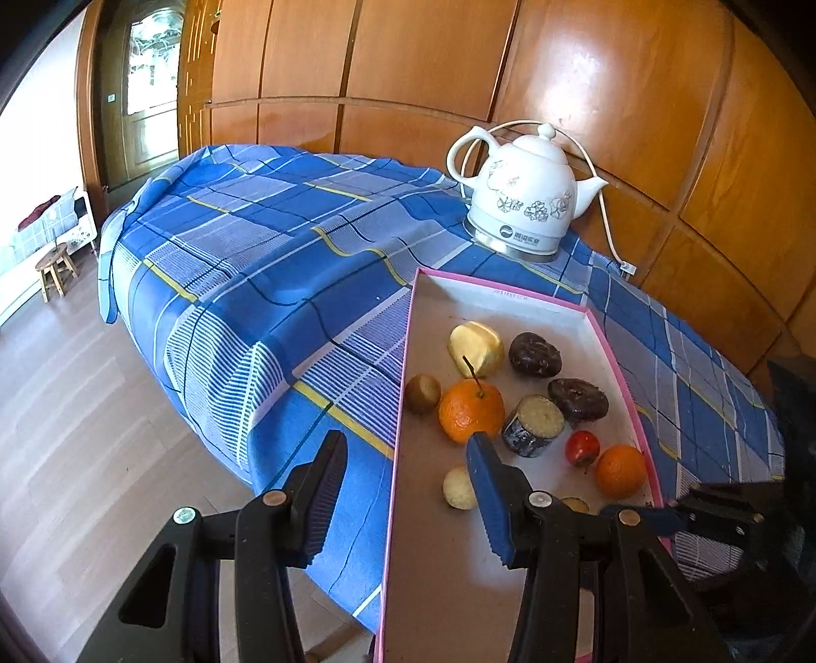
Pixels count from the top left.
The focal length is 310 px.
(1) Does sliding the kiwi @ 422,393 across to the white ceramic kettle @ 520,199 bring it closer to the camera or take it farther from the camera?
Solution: farther
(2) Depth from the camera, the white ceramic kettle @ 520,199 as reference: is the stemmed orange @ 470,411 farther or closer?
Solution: closer
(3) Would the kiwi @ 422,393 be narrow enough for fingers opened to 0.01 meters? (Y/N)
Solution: N
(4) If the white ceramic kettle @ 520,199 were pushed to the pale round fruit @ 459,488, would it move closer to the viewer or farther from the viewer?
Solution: closer
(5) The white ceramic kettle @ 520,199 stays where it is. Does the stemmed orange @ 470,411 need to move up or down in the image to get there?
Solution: up
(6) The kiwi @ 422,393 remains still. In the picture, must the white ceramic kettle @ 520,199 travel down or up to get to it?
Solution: down
